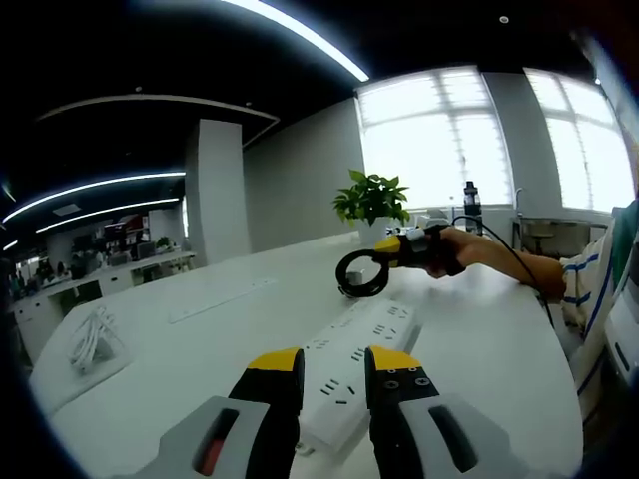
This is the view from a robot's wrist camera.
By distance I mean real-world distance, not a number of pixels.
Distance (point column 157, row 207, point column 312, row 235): 449 centimeters
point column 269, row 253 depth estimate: 109 centimeters
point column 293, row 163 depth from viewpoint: 294 centimeters
